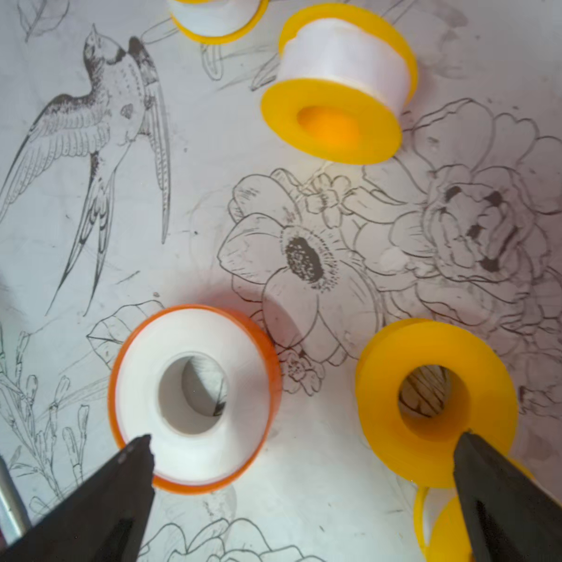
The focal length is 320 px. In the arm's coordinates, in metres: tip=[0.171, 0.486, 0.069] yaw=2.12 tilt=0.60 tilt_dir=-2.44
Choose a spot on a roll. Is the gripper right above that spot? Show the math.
Roll: at (333, 102)
Where the gripper would land: (319, 406)
Offset right in the picture ≈ 0.009 m
Offset up in the picture ≈ 0.114 m
Picture right, in the arm's axes = (cos(yaw), sin(yaw)) = (cos(2.12), sin(2.12)) = (-0.522, 0.853)
Picture up, in the arm's axes = (-sin(yaw), cos(yaw)) = (-0.853, -0.522)
Move = offset right * picture right + offset up * picture up = 0.009 * (-0.522, 0.853) + 0.114 * (-0.853, -0.522) = (-0.102, -0.052) m
Goal = tip + move = (0.171, 0.486) + (-0.102, -0.052) = (0.069, 0.434) m
Distance to move = sqrt((-0.102)^2 + (-0.052)^2) = 0.114 m
Lined up (within 0.02 m)? 0.114 >= 0.02, so no
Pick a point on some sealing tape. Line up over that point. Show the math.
Sealing tape: at (205, 449)
Where the gripper would land: (319, 406)
Offset right in the picture ≈ -0.046 m
Offset up in the picture ≈ -0.012 m
Picture right, in the arm's axes = (cos(yaw), sin(yaw)) = (cos(2.12), sin(2.12)) = (-0.522, 0.853)
Picture up, in the arm's axes = (-sin(yaw), cos(yaw)) = (-0.853, -0.522)
Move = offset right * picture right + offset up * picture up = -0.046 * (-0.522, 0.853) + (-0.012) * (-0.853, -0.522) = (0.034, -0.033) m
Goal = tip + move = (0.171, 0.486) + (0.034, -0.033) = (0.205, 0.453) m
Distance to move = sqrt(0.034^2 + (-0.033)^2) = 0.047 m
Lined up before moving (within 0.02 m)? 0.047 >= 0.02, so no
